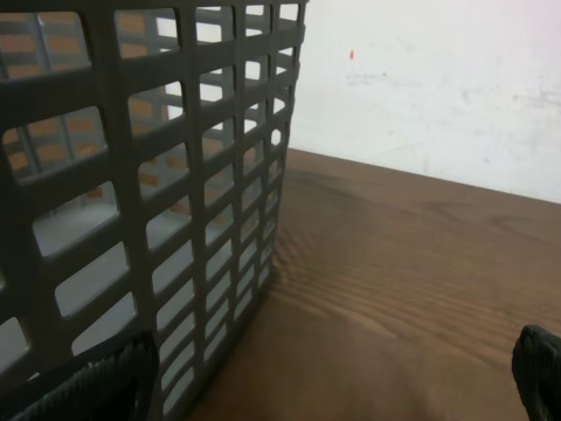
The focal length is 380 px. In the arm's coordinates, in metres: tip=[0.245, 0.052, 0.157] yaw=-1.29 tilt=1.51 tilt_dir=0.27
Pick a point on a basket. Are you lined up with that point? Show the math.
Basket: at (125, 98)
Spot straight below the gripper: below the image
Offset right in the image ≈ -0.064 m
Offset up in the image ≈ 0.045 m
Image right, in the arm's axes = (cos(yaw), sin(yaw)) = (cos(-1.29), sin(-1.29)) = (0.277, -0.961)
Image up, in the arm's axes = (-sin(yaw), cos(yaw)) = (0.961, 0.277)
Move = offset right × image right + offset up × image up = -0.064 × (0.277, -0.961) + 0.045 × (0.961, 0.277) = (0.026, 0.074) m
Goal = tip + move = (0.245, 0.052) + (0.026, 0.074) = (0.271, 0.126) m
Length of the move = √(0.026² + 0.074²) = 0.078 m
Lined up (within 0.02 m)? 0.078 ≥ 0.02, so no
